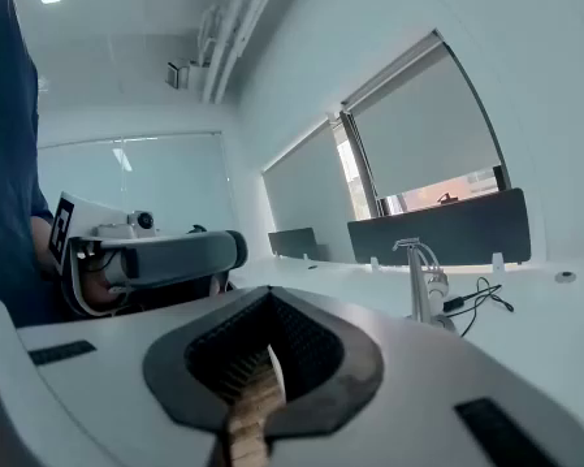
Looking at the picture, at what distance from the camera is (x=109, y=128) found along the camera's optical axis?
1.374 meters

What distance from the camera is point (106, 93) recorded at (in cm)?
127.2

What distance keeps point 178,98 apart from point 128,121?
647mm

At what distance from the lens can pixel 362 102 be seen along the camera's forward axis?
983 mm

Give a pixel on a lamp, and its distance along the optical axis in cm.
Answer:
(422,276), 39.4 cm

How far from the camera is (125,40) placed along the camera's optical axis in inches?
44.05

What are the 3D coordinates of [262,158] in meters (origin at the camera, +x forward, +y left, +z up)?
(1.881, 0.303, 0.764)

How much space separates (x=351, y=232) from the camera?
1065mm

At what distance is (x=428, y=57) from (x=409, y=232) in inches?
32.96

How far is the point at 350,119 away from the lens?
1100mm

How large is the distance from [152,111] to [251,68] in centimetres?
121.6

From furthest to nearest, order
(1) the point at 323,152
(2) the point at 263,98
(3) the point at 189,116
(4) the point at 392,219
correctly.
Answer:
1. (3) the point at 189,116
2. (2) the point at 263,98
3. (1) the point at 323,152
4. (4) the point at 392,219

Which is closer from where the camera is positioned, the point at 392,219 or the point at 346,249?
the point at 392,219

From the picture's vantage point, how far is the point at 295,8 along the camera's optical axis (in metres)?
0.868

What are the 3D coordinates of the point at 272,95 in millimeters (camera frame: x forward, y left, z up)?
(1448, 159, 1203)

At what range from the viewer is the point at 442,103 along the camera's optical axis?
660 millimetres

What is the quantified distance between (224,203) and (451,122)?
202.8 cm

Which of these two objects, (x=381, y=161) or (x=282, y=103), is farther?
(x=282, y=103)
